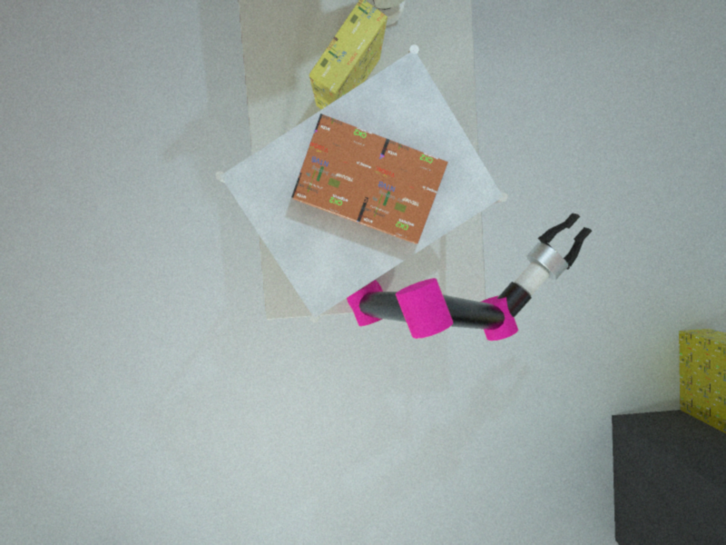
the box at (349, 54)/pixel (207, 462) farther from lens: pixel (207, 462)
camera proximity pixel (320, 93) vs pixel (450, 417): pixel (320, 93)
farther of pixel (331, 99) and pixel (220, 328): pixel (220, 328)
